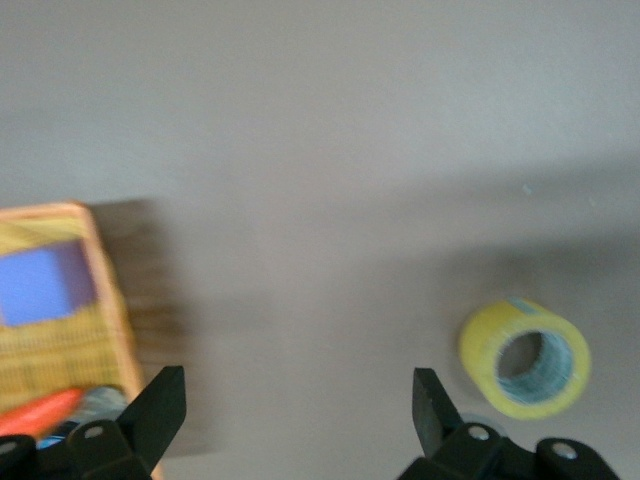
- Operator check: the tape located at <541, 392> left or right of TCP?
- Right
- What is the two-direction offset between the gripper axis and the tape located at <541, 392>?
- Right: 226 millimeters and down: 103 millimeters
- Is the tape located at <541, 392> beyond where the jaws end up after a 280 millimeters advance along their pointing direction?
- No
